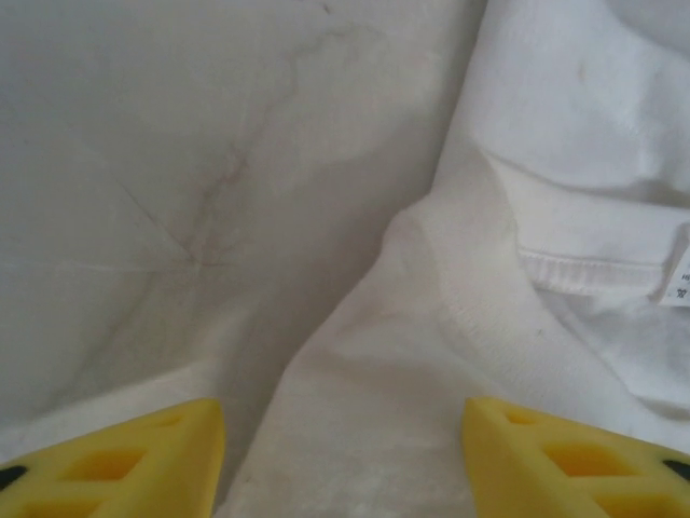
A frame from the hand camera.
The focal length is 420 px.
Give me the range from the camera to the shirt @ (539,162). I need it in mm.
125 mm.
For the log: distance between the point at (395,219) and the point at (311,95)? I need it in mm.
38 mm.
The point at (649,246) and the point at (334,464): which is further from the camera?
The point at (649,246).
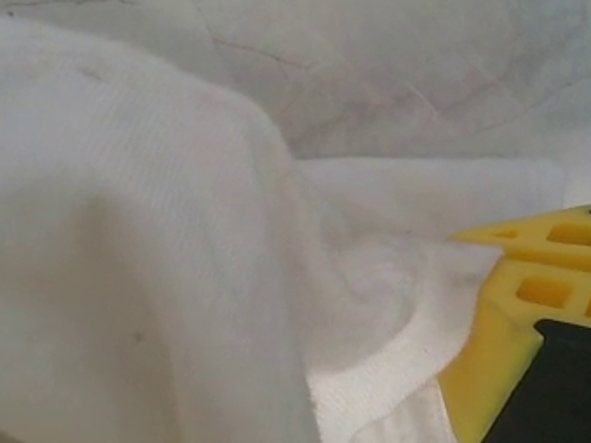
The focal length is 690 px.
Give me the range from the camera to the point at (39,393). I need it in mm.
101 mm.
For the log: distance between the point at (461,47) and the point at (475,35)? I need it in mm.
8 mm.
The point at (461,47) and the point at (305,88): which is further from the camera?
The point at (461,47).
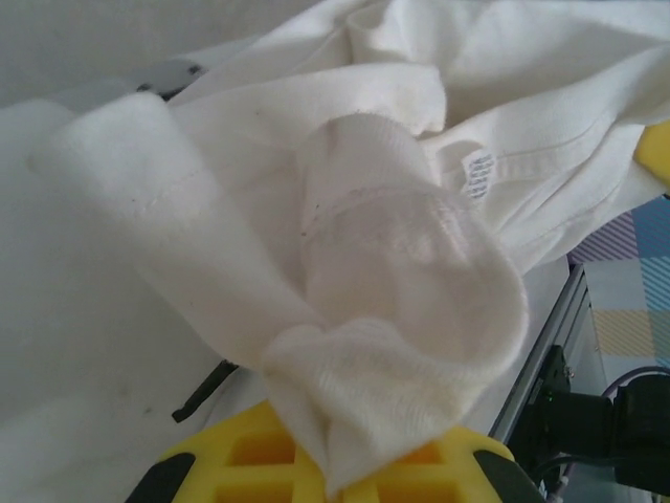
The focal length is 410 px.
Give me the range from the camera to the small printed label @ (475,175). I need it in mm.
132 mm.
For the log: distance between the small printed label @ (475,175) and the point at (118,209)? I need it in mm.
105 mm.
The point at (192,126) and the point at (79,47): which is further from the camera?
The point at (79,47).
